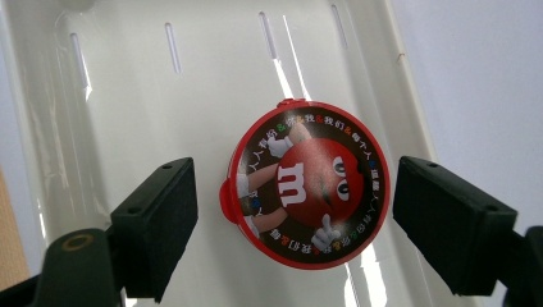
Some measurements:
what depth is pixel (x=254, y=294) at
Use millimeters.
171 mm
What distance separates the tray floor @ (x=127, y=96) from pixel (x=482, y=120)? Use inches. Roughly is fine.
10 in
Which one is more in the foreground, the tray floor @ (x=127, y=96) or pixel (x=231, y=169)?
pixel (x=231, y=169)
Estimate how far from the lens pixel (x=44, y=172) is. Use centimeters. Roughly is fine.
13 cm
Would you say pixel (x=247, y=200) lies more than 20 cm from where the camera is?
no
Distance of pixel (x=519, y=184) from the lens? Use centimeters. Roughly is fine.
22 cm
